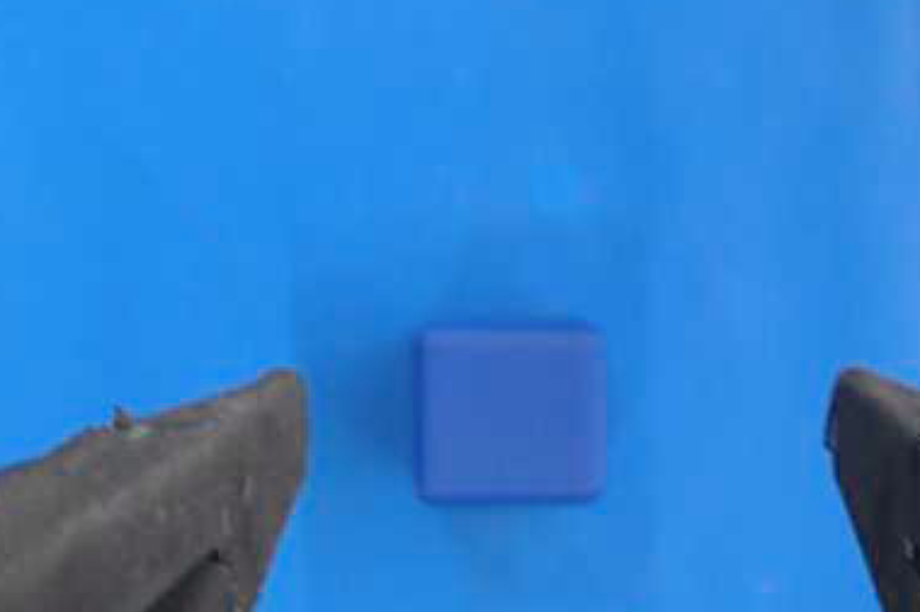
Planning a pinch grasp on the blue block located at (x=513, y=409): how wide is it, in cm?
4

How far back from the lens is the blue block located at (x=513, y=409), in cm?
31

